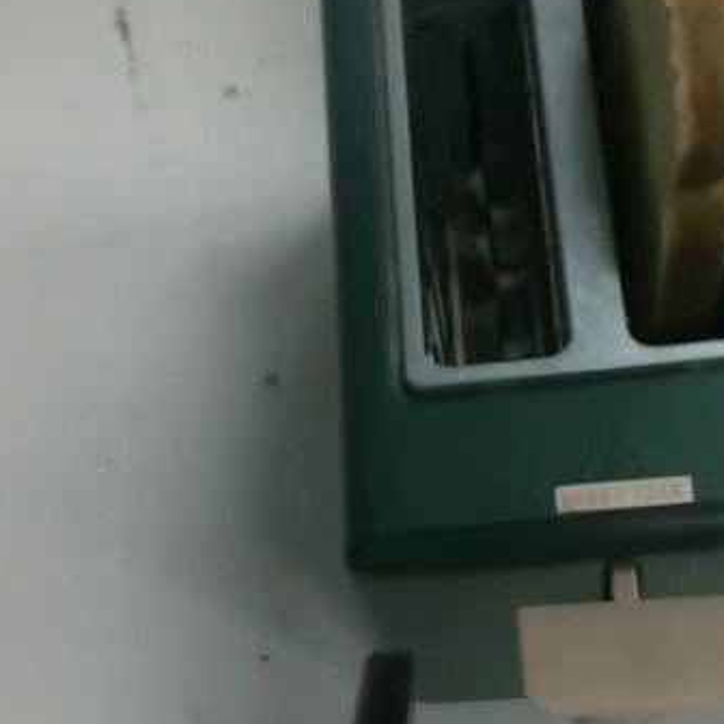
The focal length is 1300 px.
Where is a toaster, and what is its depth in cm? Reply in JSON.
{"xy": [617, 444], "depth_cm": 29.7}
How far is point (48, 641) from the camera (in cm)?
46.0
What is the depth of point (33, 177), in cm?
53.8
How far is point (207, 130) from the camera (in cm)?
54.2
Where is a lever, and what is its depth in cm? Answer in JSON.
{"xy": [632, 656], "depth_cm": 31.1}
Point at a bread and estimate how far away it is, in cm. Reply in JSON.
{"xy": [690, 100], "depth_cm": 28.0}
